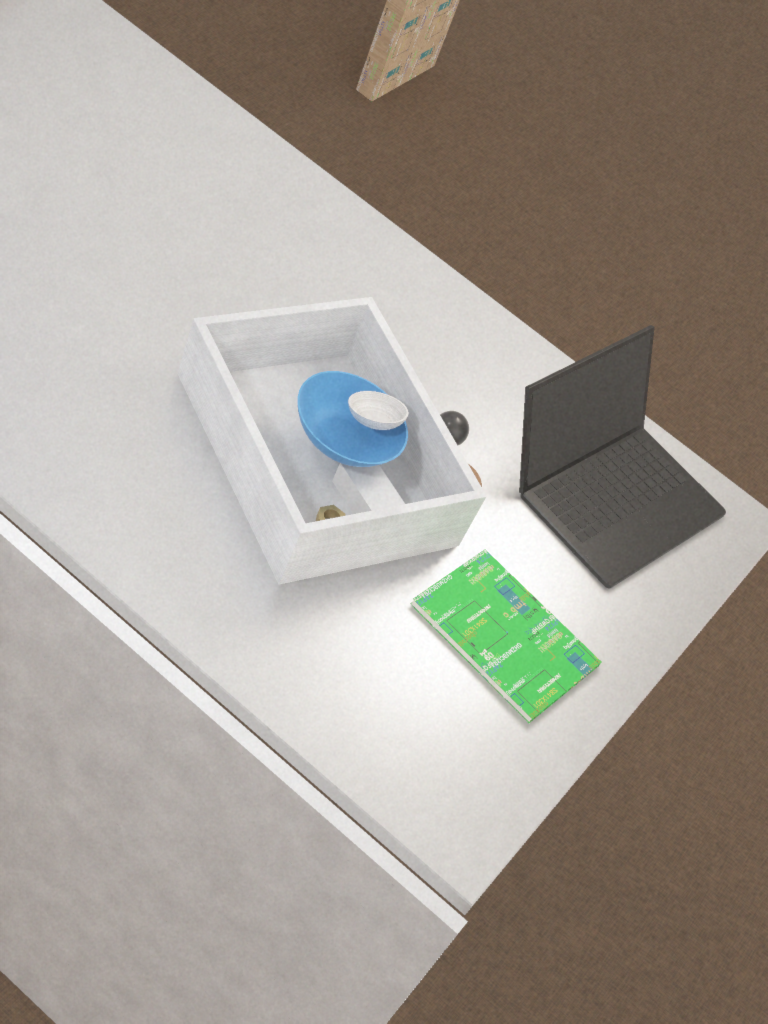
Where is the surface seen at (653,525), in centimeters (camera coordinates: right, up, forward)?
(42.2, -2.1, 249.5)

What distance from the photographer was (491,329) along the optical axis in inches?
105.75

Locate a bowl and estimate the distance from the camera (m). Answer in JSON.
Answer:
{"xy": [377, 410], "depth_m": 2.377}

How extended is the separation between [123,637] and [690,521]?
1055mm

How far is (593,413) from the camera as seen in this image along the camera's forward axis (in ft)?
8.218

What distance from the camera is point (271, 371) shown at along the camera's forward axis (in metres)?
2.468

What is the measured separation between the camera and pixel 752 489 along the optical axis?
3848mm

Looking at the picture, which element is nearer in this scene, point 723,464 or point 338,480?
point 338,480

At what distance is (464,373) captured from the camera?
259.9 centimetres

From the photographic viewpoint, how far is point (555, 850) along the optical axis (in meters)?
3.050

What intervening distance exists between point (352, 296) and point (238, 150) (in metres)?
0.370

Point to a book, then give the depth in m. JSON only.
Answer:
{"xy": [506, 634], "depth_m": 2.271}

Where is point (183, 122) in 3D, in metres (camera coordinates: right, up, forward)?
(-0.350, 0.680, 2.781)

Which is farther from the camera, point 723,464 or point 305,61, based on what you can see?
point 305,61

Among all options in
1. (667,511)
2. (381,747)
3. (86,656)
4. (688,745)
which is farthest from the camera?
(688,745)

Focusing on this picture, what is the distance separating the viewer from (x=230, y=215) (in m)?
2.668

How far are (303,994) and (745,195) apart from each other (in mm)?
3233

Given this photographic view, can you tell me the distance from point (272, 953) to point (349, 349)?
3.186ft

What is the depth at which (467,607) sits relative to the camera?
89.77 inches
